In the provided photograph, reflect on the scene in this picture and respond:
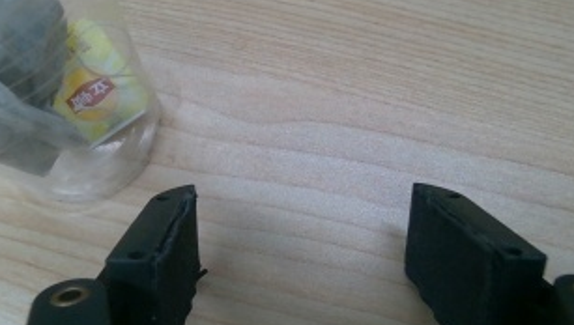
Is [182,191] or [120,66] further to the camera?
[120,66]

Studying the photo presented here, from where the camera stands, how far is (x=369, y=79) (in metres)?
0.14

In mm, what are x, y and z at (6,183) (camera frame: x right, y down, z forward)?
(-89, 7, 123)

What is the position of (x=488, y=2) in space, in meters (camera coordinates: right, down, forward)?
(0.072, -0.057, 0.152)

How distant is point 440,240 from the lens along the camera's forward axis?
0.268ft

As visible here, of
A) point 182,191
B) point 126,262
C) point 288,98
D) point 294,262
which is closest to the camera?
point 126,262

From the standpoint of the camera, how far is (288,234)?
116mm

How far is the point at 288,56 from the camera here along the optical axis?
143mm

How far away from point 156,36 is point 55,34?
50 mm

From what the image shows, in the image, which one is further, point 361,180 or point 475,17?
point 475,17

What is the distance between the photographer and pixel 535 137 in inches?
5.07

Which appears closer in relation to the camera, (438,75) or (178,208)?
(178,208)

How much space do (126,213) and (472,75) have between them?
0.392 feet

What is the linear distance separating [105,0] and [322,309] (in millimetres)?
137

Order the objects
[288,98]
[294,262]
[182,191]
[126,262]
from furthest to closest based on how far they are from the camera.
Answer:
[288,98], [294,262], [182,191], [126,262]

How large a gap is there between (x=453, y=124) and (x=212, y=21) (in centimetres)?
9.1

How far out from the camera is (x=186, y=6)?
0.15m

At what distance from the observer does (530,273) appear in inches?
2.57

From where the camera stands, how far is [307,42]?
145mm

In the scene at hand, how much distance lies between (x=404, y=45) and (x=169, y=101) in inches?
3.26

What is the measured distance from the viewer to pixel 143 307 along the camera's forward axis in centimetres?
6.4

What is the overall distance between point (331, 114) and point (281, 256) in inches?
1.92

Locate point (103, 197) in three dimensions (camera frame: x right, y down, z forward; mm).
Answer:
(-56, 11, 121)
